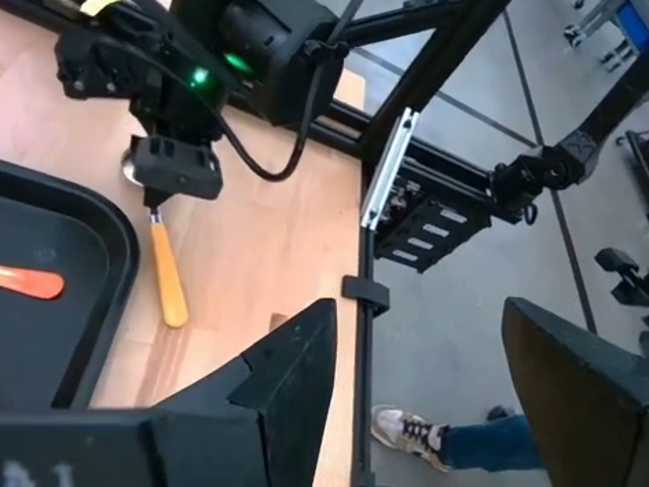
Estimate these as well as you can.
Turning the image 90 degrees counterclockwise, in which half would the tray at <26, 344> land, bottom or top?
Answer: Bottom.
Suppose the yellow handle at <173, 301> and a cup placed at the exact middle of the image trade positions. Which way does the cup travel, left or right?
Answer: Left.
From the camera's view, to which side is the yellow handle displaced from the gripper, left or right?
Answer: Left.
